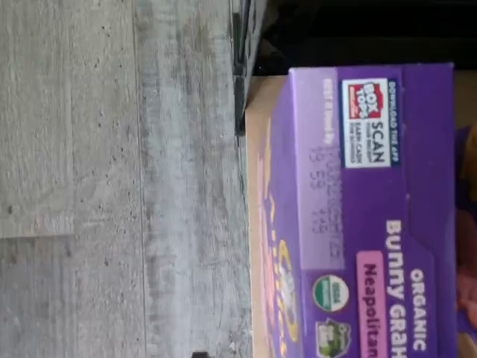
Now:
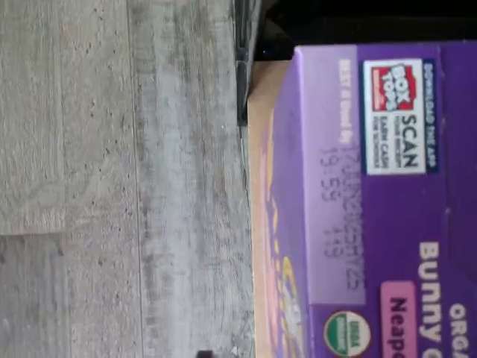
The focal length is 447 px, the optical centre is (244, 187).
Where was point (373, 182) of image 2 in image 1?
[350, 173]
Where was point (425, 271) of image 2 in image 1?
[391, 243]
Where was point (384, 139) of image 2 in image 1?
[358, 140]
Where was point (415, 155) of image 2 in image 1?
[382, 152]
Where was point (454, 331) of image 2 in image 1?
[414, 291]
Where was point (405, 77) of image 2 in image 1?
[374, 92]
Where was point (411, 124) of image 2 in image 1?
[379, 128]
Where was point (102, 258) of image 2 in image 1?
[108, 259]
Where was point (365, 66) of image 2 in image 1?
[343, 84]
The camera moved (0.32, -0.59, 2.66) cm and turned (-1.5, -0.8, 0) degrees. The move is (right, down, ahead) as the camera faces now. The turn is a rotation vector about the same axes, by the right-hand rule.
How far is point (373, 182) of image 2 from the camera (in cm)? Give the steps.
Same point in image 1: (350, 173)
Lens distortion: small
Without the rotation = (350, 173) rotated by (1.5, 0.8, 0) degrees = (357, 161)
Shift in y = 161 − 182 = -21 px
Pixels from centre = 161 − 187 = -26 px
Depth = (focal length × move down − pixels from centre × move ahead) / shift = (447 × (-0.59) − (-26) × 2.66) / (-21) = (-263.73 − (-69.16)) / (-21) = -194.57 / (-21) = 9.3 cm
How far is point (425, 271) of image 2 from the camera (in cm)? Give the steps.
Same point in image 1: (391, 243)
Lens distortion: small
Without the rotation = (391, 243) rotated by (1.5, 0.8, 0) degrees = (398, 231)
Shift in y = 231 − 271 = -40 px
Pixels from centre = 231 − 187 = 44 px
Depth = (focal length × move down − pixels from centre × move ahead) / shift = (447 × (-0.59) − 44 × 2.66) / (-40) = (-263.73 − 117.04) / (-40) = -380.77 / (-40) = 9.5 cm
